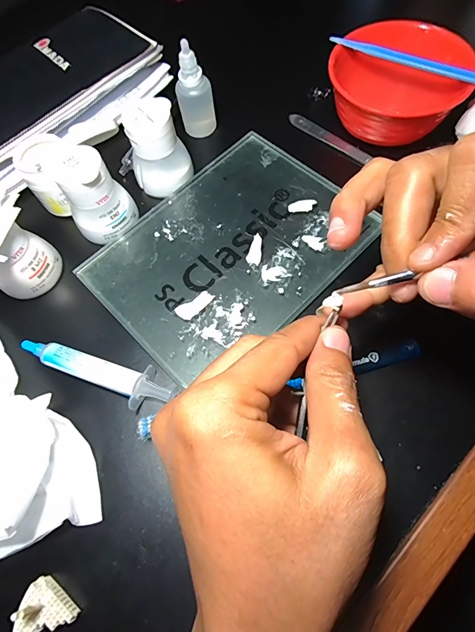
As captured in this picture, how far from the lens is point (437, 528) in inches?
7.91

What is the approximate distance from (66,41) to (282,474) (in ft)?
1.434

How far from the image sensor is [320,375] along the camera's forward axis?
14.6 cm

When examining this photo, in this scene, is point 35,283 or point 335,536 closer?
point 335,536

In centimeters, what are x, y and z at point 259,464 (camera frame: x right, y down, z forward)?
(0.7, 4.8, 11.6)

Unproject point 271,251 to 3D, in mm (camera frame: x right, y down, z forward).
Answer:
(26, -49, 275)

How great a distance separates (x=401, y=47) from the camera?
0.309 m

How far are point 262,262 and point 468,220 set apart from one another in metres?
0.154

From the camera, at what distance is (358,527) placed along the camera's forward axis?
4.49 inches

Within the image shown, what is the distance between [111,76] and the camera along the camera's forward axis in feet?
1.063

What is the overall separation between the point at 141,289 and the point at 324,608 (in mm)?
221

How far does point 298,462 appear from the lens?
0.410ft

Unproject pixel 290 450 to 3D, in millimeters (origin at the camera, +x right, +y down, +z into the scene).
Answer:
(19, 48, 129)

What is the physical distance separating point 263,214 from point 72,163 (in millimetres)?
145

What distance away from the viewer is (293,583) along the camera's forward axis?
109 millimetres

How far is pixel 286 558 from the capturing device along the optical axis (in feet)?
0.359

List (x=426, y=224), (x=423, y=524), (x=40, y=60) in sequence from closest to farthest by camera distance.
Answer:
(x=426, y=224), (x=423, y=524), (x=40, y=60)

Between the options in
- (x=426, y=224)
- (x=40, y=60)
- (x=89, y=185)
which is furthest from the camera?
(x=40, y=60)

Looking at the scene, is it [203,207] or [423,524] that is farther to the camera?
[203,207]

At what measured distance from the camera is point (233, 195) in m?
0.303

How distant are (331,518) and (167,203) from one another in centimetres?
26.1

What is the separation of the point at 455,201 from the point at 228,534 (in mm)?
140

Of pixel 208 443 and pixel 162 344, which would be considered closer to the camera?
pixel 208 443
